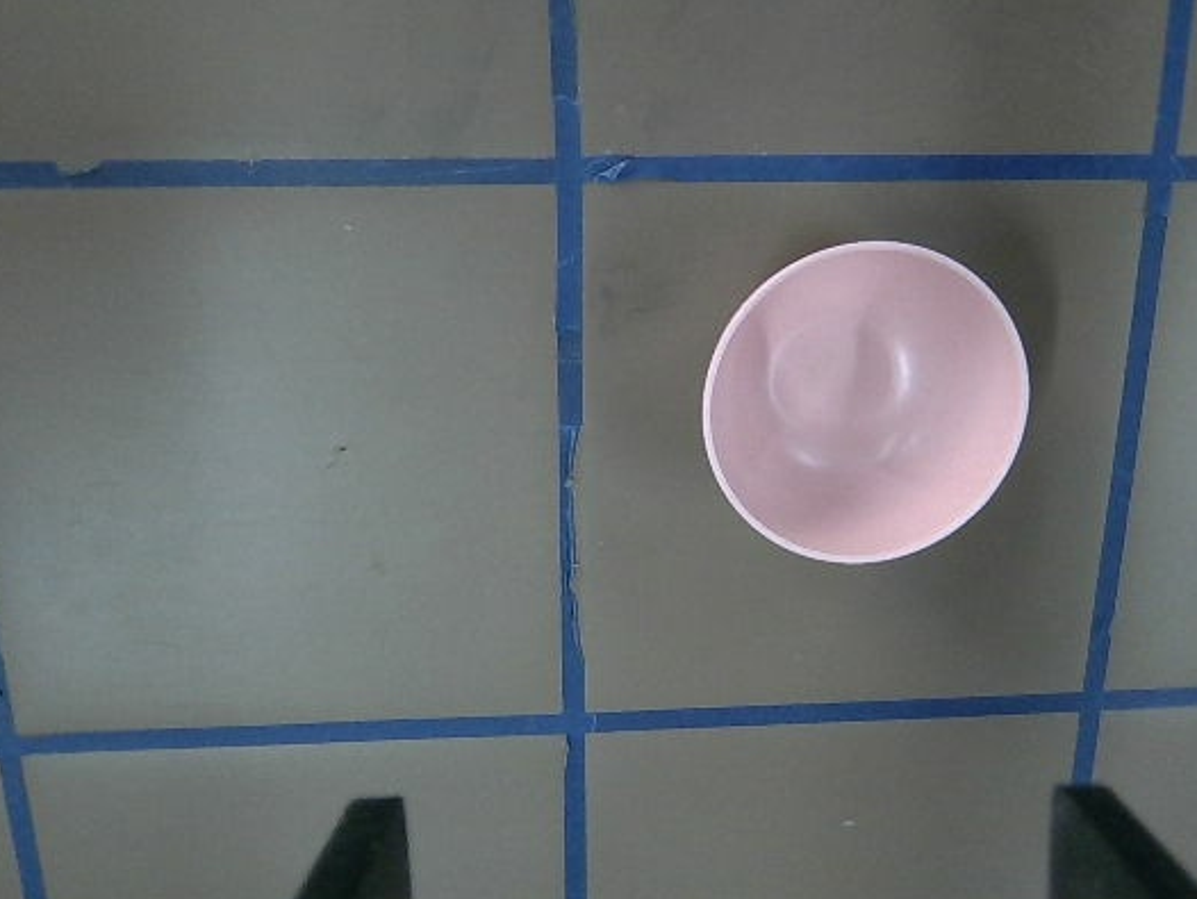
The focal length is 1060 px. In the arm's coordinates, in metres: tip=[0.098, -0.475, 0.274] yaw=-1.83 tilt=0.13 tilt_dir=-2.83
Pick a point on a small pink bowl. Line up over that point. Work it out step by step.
Small pink bowl: pixel (870, 374)
Spot straight below the gripper: (628, 432)
Offset right in the picture ≈ 0.098 m
Offset up in the picture ≈ 0.022 m
Picture right, in the arm's axes = (cos(yaw), sin(yaw)) = (cos(-1.83), sin(-1.83)) = (-0.256, -0.967)
Picture up, in the arm's axes = (-sin(yaw), cos(yaw)) = (0.967, -0.256)
Move = offset right × picture right + offset up × picture up = 0.098 × (-0.256, -0.967) + 0.022 × (0.967, -0.256) = (-0.004, -0.100) m
New position = tip + move = (0.098, -0.475) + (-0.004, -0.100) = (0.094, -0.575) m
Distance to move = √((-0.004)² + (-0.100)²) = 0.100 m
Already lined up (within 0.02 m)? 0.100 ≥ 0.02, so no
